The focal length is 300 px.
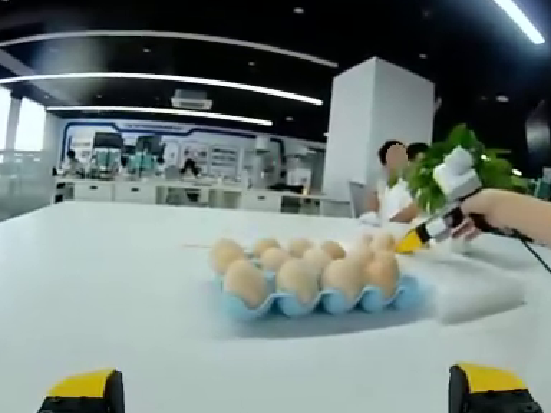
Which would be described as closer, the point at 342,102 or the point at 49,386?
the point at 49,386

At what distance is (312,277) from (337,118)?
13.497ft

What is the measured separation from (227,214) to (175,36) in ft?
11.541

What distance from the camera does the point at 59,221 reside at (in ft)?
1.891

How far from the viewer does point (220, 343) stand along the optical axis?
8.75 inches

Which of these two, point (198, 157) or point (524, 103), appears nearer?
point (524, 103)

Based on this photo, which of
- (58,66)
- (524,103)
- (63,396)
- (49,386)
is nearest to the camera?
(63,396)

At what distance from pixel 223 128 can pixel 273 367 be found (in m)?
6.012

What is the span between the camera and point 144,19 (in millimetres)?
2944

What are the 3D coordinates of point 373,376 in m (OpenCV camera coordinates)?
(0.073, 0.125, 0.192)

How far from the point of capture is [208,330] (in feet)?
0.789

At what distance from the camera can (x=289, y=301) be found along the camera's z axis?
0.260m

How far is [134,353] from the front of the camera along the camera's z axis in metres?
0.185

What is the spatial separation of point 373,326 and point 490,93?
4695mm

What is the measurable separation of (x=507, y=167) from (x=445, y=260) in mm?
438

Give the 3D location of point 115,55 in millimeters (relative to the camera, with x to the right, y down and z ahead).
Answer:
(-2473, -2395, 3830)

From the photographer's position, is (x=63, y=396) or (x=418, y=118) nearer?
(x=63, y=396)

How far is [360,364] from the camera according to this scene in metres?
0.208

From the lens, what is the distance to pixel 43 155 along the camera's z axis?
1559 millimetres

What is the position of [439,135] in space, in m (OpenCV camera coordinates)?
(2.405, -1.089, 3.940)

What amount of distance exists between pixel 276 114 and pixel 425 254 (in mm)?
5628

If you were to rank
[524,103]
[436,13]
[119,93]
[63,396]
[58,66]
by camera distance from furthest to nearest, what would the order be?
[119,93]
[58,66]
[524,103]
[436,13]
[63,396]

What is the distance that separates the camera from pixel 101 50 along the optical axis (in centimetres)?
360.4
